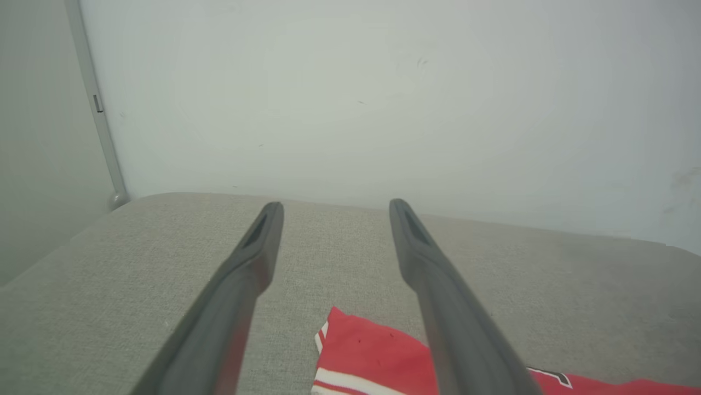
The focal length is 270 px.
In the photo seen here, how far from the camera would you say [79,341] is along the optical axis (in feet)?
0.704

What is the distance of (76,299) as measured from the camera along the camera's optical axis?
25.2cm

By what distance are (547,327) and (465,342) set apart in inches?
12.10

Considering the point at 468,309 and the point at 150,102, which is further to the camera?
the point at 150,102

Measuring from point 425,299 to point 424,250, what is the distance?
0.044ft

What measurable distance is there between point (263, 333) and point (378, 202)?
0.458 m

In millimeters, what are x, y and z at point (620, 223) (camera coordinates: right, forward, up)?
(720, 679, -91)

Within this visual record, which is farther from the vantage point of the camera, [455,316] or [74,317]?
[74,317]

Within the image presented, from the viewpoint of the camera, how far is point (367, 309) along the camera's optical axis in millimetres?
273

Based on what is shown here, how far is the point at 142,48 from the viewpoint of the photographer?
523 millimetres

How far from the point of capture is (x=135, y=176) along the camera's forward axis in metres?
0.658

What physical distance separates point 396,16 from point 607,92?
473 millimetres

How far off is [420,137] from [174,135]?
55.4 cm

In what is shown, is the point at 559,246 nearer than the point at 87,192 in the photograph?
Yes

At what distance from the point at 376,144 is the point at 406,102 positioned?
10.5cm

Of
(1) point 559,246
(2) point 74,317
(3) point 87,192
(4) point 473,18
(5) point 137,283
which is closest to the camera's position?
(2) point 74,317

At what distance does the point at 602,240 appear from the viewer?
475 millimetres

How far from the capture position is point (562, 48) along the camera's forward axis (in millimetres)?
505

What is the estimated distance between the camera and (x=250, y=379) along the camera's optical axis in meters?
0.204

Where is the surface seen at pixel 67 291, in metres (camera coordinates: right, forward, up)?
(-0.286, 0.258, -0.105)

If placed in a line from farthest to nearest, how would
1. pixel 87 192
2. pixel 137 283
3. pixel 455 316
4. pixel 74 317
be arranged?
pixel 87 192
pixel 137 283
pixel 74 317
pixel 455 316

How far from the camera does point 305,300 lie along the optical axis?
0.275 metres

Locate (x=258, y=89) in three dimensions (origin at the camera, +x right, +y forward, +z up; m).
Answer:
(-0.188, 0.556, 0.207)
